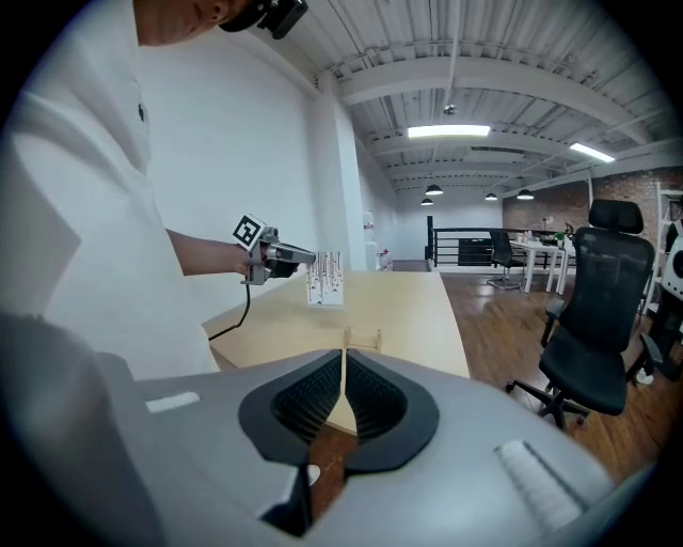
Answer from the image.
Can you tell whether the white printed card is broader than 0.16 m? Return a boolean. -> false
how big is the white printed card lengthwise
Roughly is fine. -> My estimate is 0.13 m.
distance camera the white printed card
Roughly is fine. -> Around 0.39 m.
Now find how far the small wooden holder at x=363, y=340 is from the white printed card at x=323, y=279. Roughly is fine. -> My estimate is 0.21 m.
